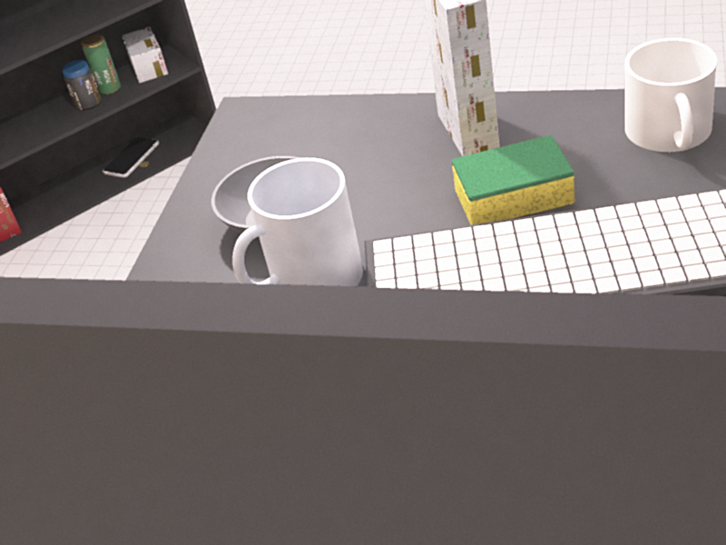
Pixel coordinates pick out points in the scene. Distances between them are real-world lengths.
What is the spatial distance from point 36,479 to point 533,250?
65.9 cm

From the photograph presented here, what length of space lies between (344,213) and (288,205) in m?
0.08

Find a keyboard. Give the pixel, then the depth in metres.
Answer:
(570,251), 0.964 metres

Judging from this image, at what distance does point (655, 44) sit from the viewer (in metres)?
1.09

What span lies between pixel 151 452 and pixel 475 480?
0.349ft

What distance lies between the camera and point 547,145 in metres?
1.05

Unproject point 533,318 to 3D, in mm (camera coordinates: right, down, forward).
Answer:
(45, 12, 288)

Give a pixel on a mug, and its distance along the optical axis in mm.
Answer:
(305, 236), 933 mm

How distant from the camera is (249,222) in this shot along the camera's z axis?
1.09m

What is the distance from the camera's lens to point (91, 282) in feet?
1.08

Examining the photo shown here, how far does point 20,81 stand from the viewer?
2.51 meters

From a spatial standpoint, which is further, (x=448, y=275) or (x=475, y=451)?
(x=448, y=275)

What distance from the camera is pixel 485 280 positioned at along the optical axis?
95.6 centimetres

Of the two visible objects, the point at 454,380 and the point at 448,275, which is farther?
the point at 448,275

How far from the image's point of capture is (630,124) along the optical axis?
109.0 cm

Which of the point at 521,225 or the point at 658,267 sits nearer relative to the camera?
the point at 658,267

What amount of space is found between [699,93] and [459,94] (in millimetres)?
230

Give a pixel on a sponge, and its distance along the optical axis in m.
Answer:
(514, 181), 1.016 m

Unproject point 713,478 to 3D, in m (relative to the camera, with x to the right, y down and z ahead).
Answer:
(0.098, 0.058, 0.302)

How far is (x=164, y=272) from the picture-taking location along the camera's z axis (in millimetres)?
1060
